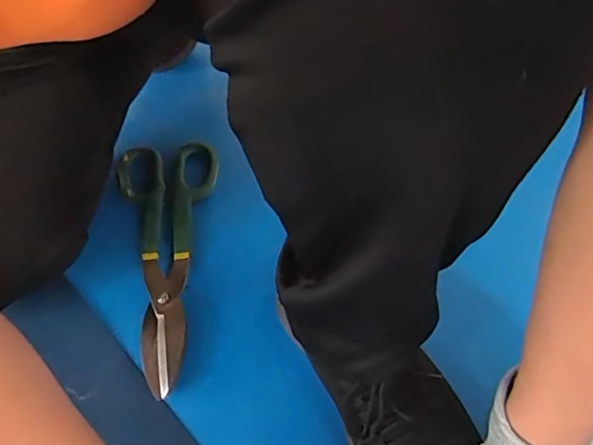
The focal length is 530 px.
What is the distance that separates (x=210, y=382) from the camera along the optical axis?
491 mm

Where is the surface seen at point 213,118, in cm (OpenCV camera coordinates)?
(-11.4, -14.3, 73.0)

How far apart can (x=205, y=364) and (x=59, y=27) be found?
37.4 centimetres

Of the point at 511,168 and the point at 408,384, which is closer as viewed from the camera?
the point at 511,168

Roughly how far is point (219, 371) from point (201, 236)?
14.7 cm

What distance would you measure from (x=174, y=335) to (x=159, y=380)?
0.139 ft

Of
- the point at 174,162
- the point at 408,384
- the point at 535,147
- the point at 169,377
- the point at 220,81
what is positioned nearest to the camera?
the point at 535,147

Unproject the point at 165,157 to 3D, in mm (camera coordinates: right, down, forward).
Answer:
(-154, -76, 623)

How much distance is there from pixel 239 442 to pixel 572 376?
28.7 centimetres

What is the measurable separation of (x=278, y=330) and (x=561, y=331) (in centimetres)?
29.1

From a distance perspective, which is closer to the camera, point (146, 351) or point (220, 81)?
point (146, 351)

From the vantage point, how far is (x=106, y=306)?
53.1cm

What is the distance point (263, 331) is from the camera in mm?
520

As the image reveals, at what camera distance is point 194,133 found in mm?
726

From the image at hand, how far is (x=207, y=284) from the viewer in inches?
21.24

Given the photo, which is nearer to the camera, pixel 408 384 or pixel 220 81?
pixel 408 384

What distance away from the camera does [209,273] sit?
1.791 ft

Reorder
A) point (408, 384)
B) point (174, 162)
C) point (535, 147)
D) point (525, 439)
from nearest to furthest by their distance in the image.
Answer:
point (535, 147) → point (525, 439) → point (408, 384) → point (174, 162)

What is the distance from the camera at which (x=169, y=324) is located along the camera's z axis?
50.3cm

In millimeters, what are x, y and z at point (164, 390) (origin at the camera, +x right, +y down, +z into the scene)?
(-118, 149, 473)

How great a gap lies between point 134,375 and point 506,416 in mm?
326

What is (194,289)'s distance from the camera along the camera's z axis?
1.760 ft

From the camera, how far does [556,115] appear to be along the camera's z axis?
201mm
